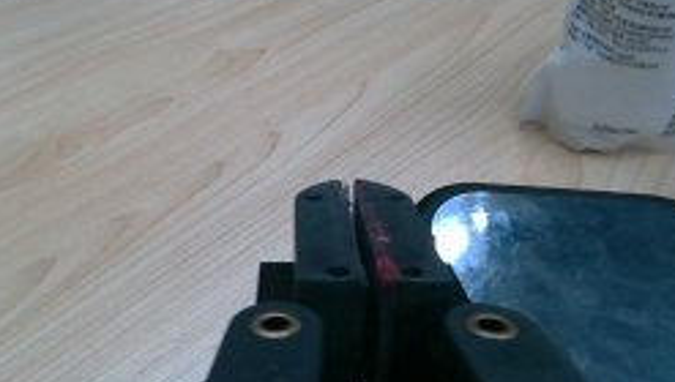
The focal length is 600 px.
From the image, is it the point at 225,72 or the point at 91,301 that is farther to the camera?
the point at 225,72

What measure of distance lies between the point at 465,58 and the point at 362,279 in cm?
28.9

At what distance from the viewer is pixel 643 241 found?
0.112 metres

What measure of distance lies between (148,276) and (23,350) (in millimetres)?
50

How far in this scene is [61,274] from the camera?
0.218m

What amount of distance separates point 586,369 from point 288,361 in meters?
0.049

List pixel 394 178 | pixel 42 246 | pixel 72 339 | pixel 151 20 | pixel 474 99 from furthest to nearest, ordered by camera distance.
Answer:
pixel 151 20 → pixel 474 99 → pixel 394 178 → pixel 42 246 → pixel 72 339

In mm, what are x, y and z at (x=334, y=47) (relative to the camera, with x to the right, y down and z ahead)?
(-2, -83, 346)

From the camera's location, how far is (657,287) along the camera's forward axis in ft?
0.335

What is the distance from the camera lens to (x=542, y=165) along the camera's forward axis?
0.928 feet

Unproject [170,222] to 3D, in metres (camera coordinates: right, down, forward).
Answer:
(-0.069, 0.013, 0.241)

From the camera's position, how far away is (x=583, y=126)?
0.278 meters

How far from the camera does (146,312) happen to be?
0.209 meters

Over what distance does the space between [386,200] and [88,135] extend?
0.709ft

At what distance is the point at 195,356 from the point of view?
0.651 ft

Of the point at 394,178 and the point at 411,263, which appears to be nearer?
the point at 411,263

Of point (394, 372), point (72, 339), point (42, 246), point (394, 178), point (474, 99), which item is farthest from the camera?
point (474, 99)

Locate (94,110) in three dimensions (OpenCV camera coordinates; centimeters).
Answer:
(-12.3, -4.1, 29.0)

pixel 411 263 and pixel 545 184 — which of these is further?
pixel 545 184

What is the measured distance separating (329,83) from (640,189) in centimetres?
15.8

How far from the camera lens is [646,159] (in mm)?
291

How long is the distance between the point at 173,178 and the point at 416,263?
19.6cm

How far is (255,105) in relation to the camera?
0.302 m
